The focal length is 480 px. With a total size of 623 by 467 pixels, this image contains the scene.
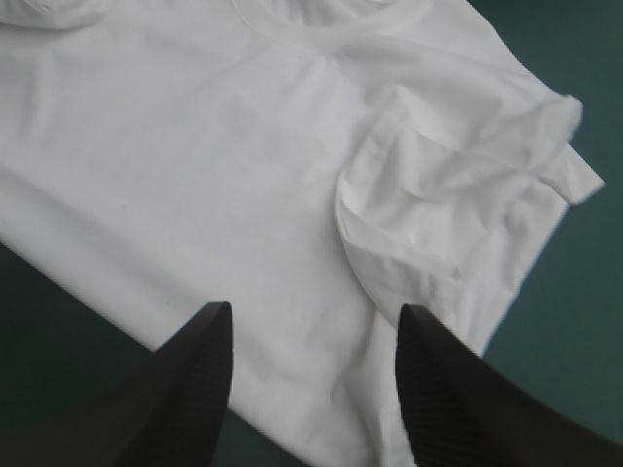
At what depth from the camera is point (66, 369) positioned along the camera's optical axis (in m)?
0.312

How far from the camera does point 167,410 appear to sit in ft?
0.243

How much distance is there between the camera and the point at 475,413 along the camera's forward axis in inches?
2.90

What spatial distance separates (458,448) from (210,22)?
37.5cm

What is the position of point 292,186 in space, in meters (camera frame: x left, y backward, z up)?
(0.013, -0.342, 0.017)

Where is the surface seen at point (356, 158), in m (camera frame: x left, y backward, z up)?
(-0.033, -0.340, 0.037)

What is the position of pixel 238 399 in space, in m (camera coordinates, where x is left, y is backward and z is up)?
(0.044, -0.300, -0.117)

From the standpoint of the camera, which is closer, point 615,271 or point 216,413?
point 216,413

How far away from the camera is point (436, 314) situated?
0.934 feet

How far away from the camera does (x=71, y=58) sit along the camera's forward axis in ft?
1.240

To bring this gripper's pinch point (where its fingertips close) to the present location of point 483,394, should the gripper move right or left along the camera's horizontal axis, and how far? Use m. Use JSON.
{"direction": "right", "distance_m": 0.027}

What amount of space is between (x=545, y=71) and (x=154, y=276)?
1.064 feet

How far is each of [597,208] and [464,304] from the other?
119mm

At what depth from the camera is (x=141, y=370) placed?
8.6 centimetres

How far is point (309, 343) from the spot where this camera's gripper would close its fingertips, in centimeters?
19.6

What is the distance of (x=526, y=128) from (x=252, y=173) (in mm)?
182

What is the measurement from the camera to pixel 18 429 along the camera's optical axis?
304mm

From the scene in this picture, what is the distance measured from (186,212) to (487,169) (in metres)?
0.202

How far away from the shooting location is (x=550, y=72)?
1.211 feet

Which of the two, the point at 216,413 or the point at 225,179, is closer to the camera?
the point at 216,413

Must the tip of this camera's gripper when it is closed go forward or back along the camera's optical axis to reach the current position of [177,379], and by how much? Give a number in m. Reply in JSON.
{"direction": "back", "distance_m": 0.040}

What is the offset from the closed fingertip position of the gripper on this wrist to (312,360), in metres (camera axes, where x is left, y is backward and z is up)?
(0.000, -0.185, -0.063)

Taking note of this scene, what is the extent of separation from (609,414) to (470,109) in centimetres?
21.6

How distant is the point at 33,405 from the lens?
12.10 inches
